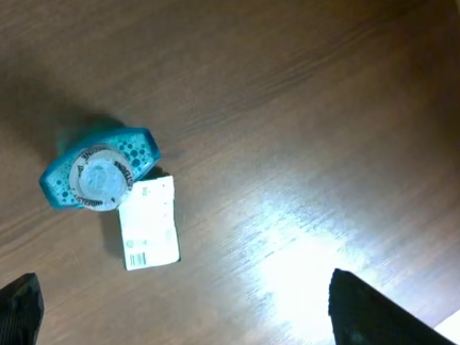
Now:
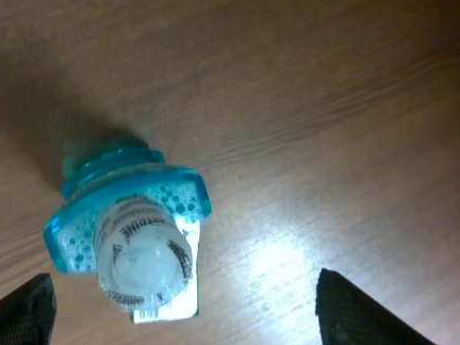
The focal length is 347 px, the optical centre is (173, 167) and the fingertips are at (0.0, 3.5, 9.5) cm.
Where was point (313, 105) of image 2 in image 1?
[262, 79]
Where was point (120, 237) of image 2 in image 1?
[82, 161]
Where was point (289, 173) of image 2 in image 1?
[247, 137]
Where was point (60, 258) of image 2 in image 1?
[52, 196]
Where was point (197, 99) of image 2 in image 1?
[161, 82]
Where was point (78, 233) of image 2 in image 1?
[62, 176]
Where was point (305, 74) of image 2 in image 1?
[251, 52]
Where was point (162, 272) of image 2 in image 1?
[113, 183]
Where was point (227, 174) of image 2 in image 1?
[193, 142]
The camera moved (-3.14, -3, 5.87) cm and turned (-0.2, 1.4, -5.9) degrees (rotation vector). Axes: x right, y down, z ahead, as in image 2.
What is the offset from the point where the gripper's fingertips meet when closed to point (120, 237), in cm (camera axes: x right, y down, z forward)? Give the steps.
Same point in image 1: (82, 161)
Lens distortion: small
With the camera's turn undone = (82, 161) rotated by (0.2, -1.4, 5.9) degrees = (74, 150)
Disparity in y = 150 - 237 = -87 px
Pixels from centre = 150 - 167 = -17 px
Depth = (focal length * move down - pixels from centre * move ahead) / disparity = (347 * (-3) - (-17) * 5.87) / (-87) = (-1041 - (-99.79)) / (-87) = -941.21 / (-87) = 10.8 cm
Right of the camera = (x - centre x) * depth / focal length = (120 - 173) * 10.8 / 347 = -1.6 cm
Down from the camera = (y - centre y) * depth / focal length = (237 - 167) * 10.8 / 347 = 2.2 cm
From the fingertips = (right, down, depth) - fingertips = (-1.6, 2.2, 10.8) - (0.0, 3.5, 9.5) = (-1.6, -1.3, 1.3) cm
Is that point where the fingertips would close? no
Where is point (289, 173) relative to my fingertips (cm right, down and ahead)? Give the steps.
Same point in image 1: (247, 137)
Lens distortion: small
With the camera's turn undone = (247, 137) rotated by (0.2, -1.4, 5.9) degrees = (241, 143)
Disparity in x = 241 - 289 = -48 px
Pixels from centre = 241 - 173 = 68 px
Depth = (focal length * move right - pixels from centre * move ahead) / disparity = (347 * (-3.14) - 68 * 5.87) / (-48) = (-1089.58 - 399.16) / (-48) = -1488.74 / (-48) = 31.0 cm
Right of the camera = (x - centre x) * depth / focal length = (289 - 173) * 31.0 / 347 = 10.4 cm
Down from the camera = (y - centre y) * depth / focal length = (173 - 167) * 31.0 / 347 = 0.5 cm
From the fingertips = (right, down, depth) - fingertips = (10.4, 0.5, 31.0) - (0.0, 3.5, 9.5) = (10.4, -3.0, 21.5) cm
Is that point where the fingertips would close? no
